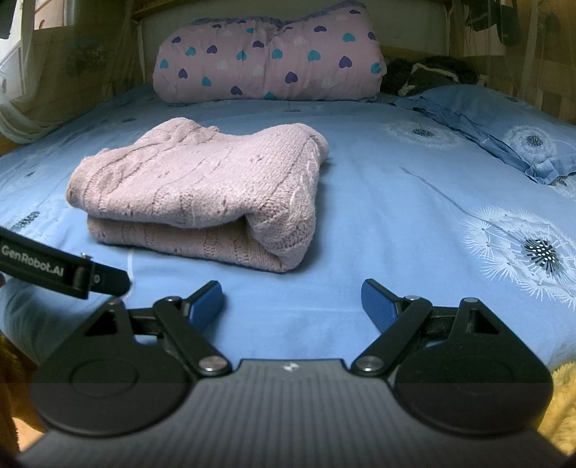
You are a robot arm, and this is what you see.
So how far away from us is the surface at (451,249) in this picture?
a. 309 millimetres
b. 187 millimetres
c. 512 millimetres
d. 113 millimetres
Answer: b. 187 millimetres
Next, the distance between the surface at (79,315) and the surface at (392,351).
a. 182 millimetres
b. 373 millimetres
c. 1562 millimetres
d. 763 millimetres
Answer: a. 182 millimetres
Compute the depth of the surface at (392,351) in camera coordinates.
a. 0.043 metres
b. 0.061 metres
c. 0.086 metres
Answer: b. 0.061 metres
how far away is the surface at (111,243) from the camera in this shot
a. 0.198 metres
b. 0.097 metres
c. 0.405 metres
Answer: a. 0.198 metres
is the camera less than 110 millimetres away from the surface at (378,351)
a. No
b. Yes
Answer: b. Yes
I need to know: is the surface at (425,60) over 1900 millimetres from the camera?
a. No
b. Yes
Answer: a. No
